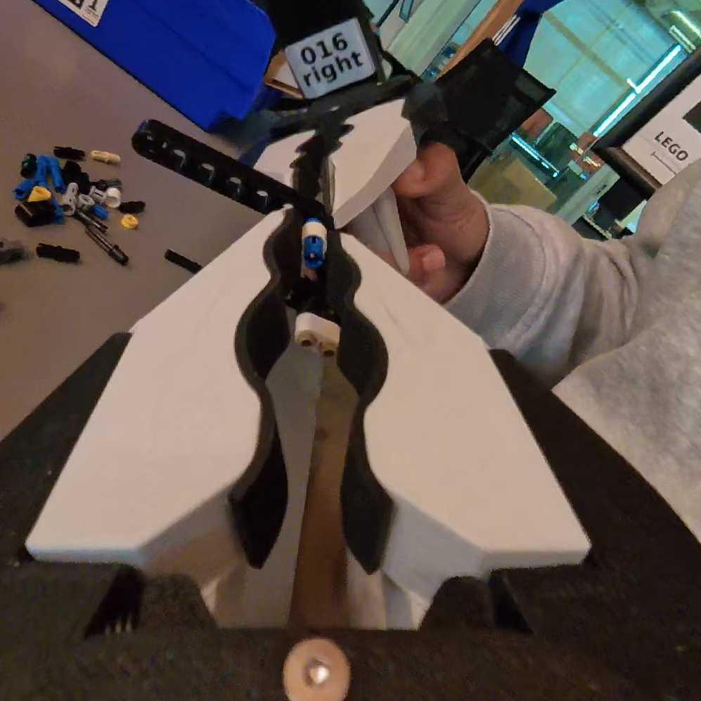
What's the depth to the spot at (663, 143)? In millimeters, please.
684 mm.
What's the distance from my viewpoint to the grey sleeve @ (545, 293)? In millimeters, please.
341 mm.
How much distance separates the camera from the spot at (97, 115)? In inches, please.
13 in.
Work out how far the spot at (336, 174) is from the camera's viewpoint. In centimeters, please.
17 cm.
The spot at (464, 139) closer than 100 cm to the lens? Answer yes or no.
No.
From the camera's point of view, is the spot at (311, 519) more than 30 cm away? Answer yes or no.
No.
